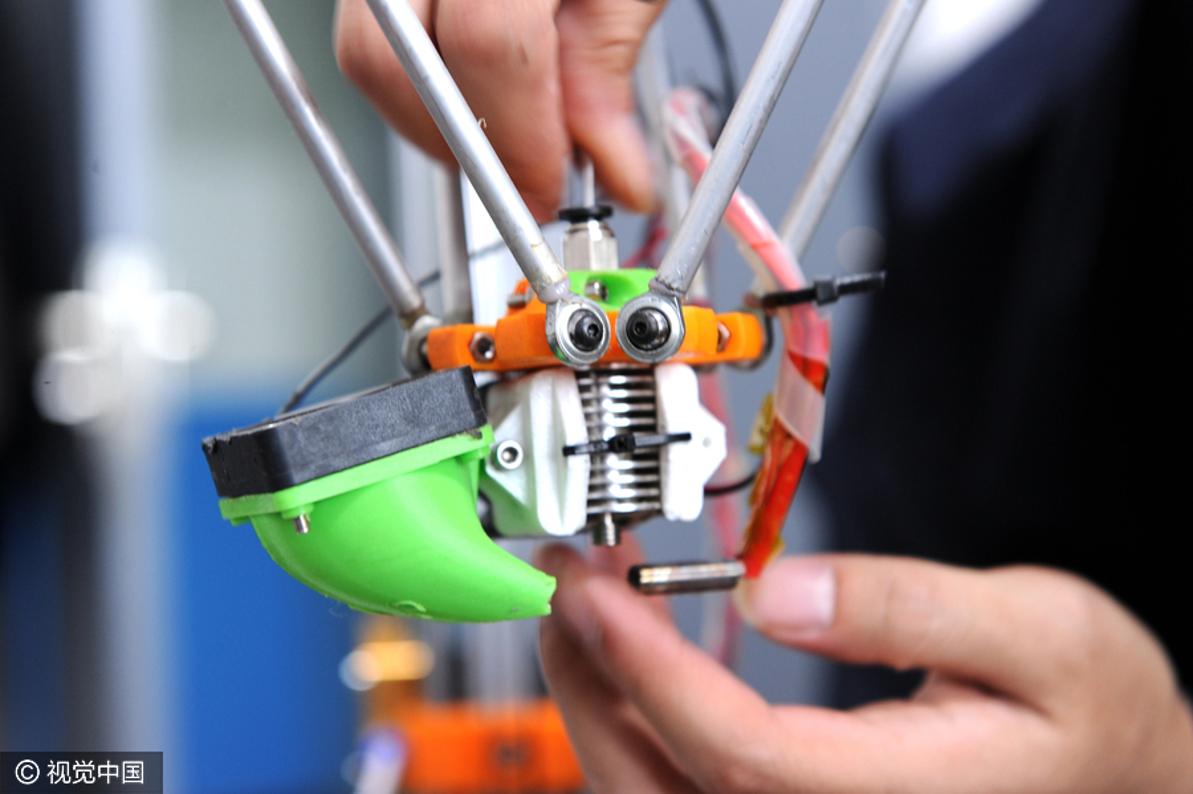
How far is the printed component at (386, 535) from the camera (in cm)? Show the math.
Edge pixels: (219, 510), (493, 437)
Real size ≈ 5.1 cm
Size in pixels = √((493 − 219)² + (510 − 437)²) = 284 px
Focal length ≈ 2310 px
Depth = focal length × real size / size in pixels = 2310 × 5.1 / 284 = 41.5 cm
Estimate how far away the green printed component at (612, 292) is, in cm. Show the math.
Edge pixels: (569, 278), (655, 274)
Real size ≈ 1.6 cm
Size in pixels = √((655 − 569)² + (278 − 274)²) = 86 px
Depth = focal length × real size / size in pixels = 2310 × 1.6 / 86 = 43.0 cm
